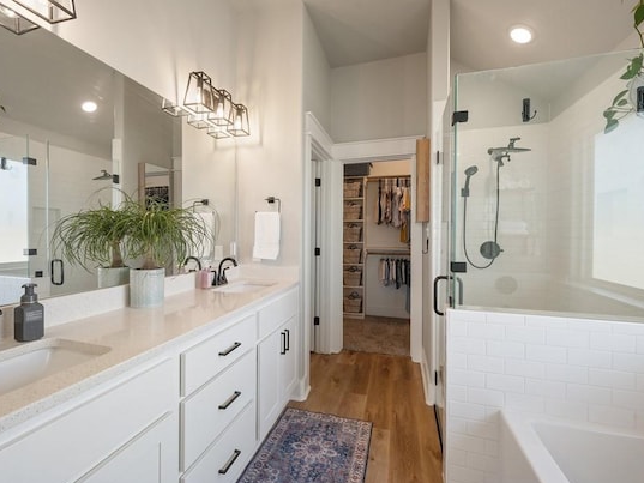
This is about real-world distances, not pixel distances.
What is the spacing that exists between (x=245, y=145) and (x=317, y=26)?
1301 millimetres

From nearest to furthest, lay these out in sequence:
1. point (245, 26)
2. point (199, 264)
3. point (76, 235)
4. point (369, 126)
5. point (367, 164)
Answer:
point (76, 235)
point (199, 264)
point (245, 26)
point (369, 126)
point (367, 164)

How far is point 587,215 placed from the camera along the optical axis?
6.21 ft

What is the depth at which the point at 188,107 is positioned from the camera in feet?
6.73

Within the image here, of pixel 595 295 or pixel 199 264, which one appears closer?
pixel 595 295

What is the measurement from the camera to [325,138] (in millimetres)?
3154

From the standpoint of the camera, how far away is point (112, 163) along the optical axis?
148 cm

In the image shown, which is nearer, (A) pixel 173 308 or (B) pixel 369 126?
(A) pixel 173 308

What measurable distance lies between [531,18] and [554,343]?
2.33 metres

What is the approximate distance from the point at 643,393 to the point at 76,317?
2.38m

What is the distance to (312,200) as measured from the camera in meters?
3.30

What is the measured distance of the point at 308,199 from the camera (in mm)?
2707

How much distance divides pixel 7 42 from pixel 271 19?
199 centimetres

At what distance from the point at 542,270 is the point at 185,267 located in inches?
84.6

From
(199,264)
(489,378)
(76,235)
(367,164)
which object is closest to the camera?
(76,235)

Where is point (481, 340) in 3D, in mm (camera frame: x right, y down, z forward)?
(751, 472, 1593)

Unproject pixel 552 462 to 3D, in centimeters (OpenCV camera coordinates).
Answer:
(77, 75, 116)

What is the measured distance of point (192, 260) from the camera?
209 cm

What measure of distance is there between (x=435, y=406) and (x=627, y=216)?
5.49 feet

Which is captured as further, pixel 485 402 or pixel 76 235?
pixel 485 402

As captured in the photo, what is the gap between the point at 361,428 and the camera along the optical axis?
2.14 meters

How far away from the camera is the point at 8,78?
1.07 metres

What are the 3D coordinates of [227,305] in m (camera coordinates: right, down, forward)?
(-0.49, 0.32, 1.60)
